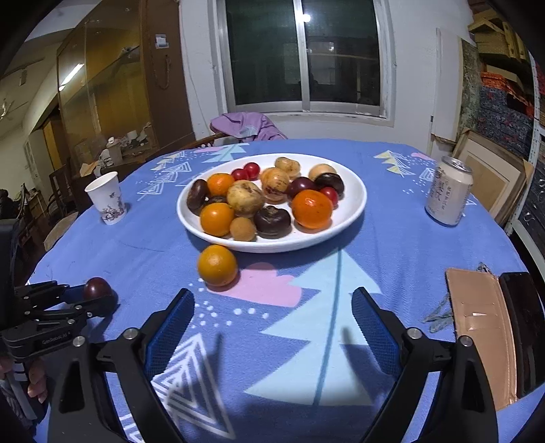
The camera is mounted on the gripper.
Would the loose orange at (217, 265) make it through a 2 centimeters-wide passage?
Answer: Nope.
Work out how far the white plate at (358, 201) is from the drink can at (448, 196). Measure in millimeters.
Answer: 138
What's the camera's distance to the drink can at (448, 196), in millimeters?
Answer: 208
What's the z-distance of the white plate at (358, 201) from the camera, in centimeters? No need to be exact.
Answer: 24
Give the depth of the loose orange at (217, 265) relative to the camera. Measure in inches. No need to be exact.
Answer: 7
